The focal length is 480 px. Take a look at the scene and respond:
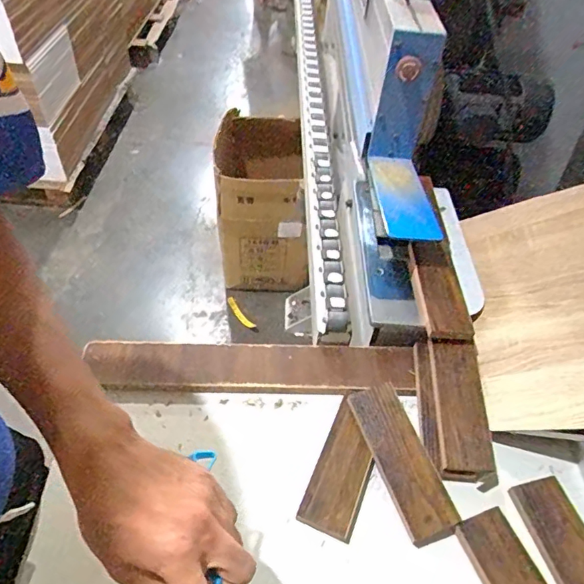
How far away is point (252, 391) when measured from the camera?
65.3cm

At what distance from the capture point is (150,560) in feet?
1.074

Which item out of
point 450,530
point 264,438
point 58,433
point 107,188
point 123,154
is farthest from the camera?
point 123,154

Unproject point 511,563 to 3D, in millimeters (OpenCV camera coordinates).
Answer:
(236, 292, 520)

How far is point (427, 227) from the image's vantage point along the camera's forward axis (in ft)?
2.320

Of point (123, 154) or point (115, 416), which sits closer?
point (115, 416)

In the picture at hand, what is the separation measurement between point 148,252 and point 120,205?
31.6cm

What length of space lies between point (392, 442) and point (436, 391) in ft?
0.312

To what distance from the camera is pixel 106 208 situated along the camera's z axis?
214.1 centimetres

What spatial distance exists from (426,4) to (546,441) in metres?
0.701

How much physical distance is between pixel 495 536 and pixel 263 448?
28.2 centimetres

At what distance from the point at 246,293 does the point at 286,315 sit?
198mm

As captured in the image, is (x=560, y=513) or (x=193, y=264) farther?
(x=193, y=264)

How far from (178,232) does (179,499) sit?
188.3 centimetres

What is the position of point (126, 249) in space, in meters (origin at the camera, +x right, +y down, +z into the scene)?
(-0.695, -0.178, 2.036)

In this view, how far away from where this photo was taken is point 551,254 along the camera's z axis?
750 mm

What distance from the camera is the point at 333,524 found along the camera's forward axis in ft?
1.746

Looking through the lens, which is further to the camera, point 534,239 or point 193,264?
point 193,264

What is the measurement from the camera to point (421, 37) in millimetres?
757

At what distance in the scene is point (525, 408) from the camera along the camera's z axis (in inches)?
24.09

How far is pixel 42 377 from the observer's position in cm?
36.1

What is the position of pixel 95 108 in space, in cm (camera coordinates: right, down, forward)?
(-102.1, -95.2, 251.4)

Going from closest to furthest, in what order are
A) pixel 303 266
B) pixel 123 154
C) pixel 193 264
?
pixel 303 266, pixel 193 264, pixel 123 154
